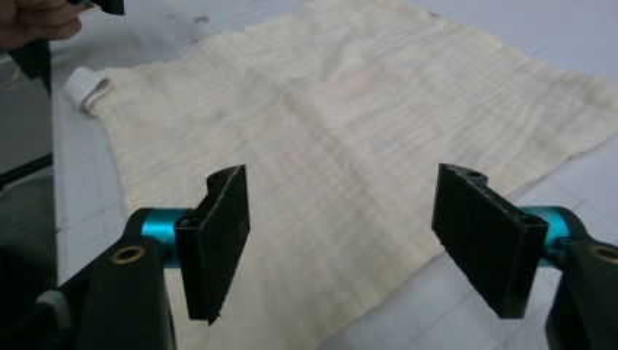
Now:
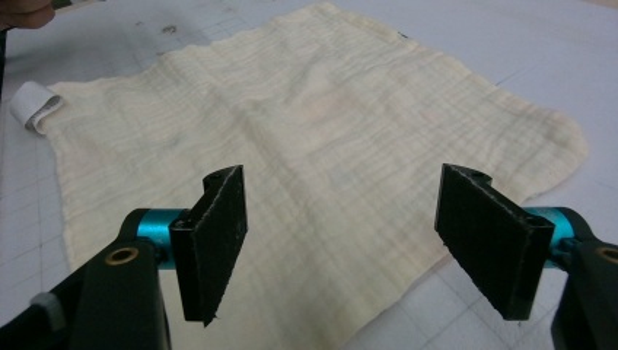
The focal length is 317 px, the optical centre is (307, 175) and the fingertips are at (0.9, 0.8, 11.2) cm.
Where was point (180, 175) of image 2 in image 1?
[226, 146]
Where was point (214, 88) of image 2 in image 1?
[252, 68]
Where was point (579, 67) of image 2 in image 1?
out of view
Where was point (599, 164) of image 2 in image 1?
out of view
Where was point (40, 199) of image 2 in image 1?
[97, 171]
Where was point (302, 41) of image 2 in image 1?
[332, 24]
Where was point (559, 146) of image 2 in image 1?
[599, 108]
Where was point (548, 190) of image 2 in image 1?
[590, 149]
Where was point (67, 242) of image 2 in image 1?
[128, 206]
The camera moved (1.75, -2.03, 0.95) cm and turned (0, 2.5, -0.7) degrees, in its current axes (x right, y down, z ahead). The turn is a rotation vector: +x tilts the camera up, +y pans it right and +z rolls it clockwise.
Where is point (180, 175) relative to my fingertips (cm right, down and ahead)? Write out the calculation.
Same point in image 1: (226, 146)
Lens distortion: small
Corrected for the turn = (226, 146) rotated by (0, -2.5, 0.7) degrees = (211, 145)
Shift in x = 211 - 180 = 31 px
Pixels from centre = 211 - 307 = -96 px
Depth = (focal length · move right - pixels from centre · move ahead) / shift = (317 · 1.75 - (-96) · 0.95) / 31 = (554.75 - (-91.2)) / 31 = 645.95 / 31 = 20.8 cm
Right of the camera = (x - centre x) · depth / focal length = (180 - 307) · 20.8 / 317 = -8.3 cm
Down from the camera = (y - centre y) · depth / focal length = (175 - 175) · 20.8 / 317 = 0.0 cm
Offset = (right, down, depth) - fingertips = (-8.3, 0.0, 20.8) - (0.9, 0.8, 11.2) = (-9.2, -0.8, 9.6) cm
If I closed now, would that point be between the fingertips? no
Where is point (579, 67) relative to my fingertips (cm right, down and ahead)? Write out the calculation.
Same point in image 1: out of view, so can't triangulate
Depth ≈ 23.2 cm
Right of the camera ≈ 20.1 cm
Down from the camera ≈ -8.0 cm
Offset = (right, down, depth) - fingertips = (20.1, -8.0, 23.2) - (0.9, 0.8, 11.2) = (19.2, -8.8, 12.0) cm
If I closed now, would that point be between the fingertips? no
